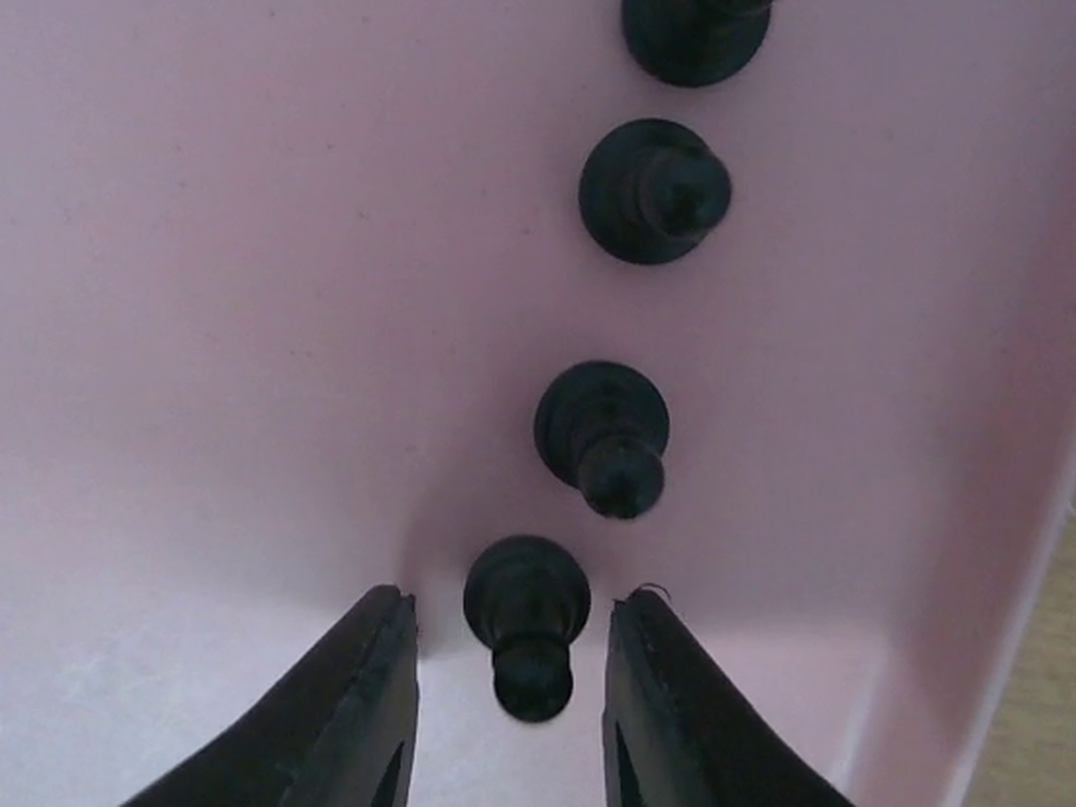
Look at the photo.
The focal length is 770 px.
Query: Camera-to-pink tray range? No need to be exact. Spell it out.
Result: Nine centimetres
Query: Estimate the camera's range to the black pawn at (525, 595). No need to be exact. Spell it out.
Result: Nine centimetres
